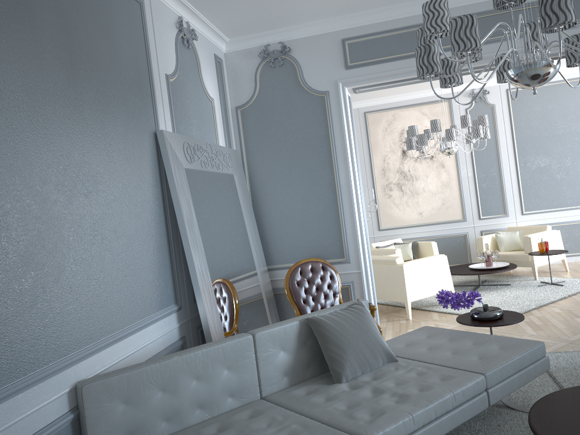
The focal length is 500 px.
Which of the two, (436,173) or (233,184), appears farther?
(436,173)

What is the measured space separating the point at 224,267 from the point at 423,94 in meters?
5.27

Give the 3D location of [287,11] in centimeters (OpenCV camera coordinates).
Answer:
(-2, -151, 382)

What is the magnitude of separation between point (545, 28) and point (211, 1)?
7.68 feet

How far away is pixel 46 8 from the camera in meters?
2.08

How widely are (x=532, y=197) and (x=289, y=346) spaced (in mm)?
5921

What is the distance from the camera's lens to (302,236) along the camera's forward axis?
4.26 meters

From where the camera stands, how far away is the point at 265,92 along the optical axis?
14.1 feet

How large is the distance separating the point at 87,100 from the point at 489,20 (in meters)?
3.10

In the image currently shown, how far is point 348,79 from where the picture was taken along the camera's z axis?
4.13 meters

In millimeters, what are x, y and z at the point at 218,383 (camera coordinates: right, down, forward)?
(-325, 793, 2276)

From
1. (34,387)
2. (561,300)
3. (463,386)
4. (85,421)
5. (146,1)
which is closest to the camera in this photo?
(34,387)

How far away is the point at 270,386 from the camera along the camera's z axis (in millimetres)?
2442

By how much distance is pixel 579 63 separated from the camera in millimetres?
2514

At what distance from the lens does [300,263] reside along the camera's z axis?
4.01 meters

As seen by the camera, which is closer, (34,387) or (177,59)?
(34,387)

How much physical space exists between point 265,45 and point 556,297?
12.6 ft

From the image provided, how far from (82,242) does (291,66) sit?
2.66 metres

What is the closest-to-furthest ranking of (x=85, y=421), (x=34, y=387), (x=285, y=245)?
(x=34, y=387)
(x=85, y=421)
(x=285, y=245)

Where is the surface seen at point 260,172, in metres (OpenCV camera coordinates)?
(-0.25, -0.31, 4.32)

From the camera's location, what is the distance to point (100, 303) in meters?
2.20

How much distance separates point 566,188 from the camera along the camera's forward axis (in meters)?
7.14

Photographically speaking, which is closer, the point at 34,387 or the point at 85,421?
the point at 34,387
